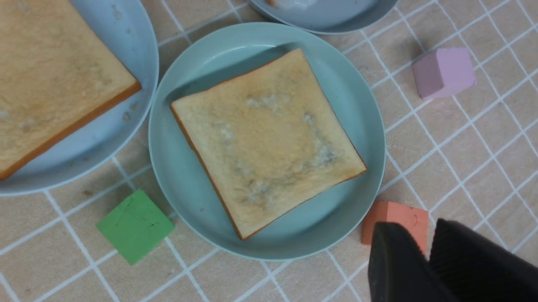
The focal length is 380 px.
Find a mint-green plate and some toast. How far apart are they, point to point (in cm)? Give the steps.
Mint-green plate: pixel (241, 46), depth ≈ 31.3 cm
Toast: pixel (271, 145), depth ≈ 29.0 cm
Gap in the image plane ≈ 8.6 cm
Depth gap = 31.3 - 29.0 = 2.3 cm
Distance = √(gap in the image plane² + depth gap²) = √(8.6² + 2.3²) = 8.9 cm
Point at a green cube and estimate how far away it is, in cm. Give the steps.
Location: (135, 227)
Edges: (117, 206), (154, 247)
Apparent size = √((154 - 117)² + (247 - 206)²) = 55 px
Actual size ≈ 3.5 cm
Distance = focal length · actual size / apparent size = 380 · 3.5 / 55 = 24.2 cm
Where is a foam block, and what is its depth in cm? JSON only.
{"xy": [443, 70], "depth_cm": 32.6}
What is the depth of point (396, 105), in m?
0.35
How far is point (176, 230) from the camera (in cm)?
27.8
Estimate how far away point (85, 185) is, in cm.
26.9
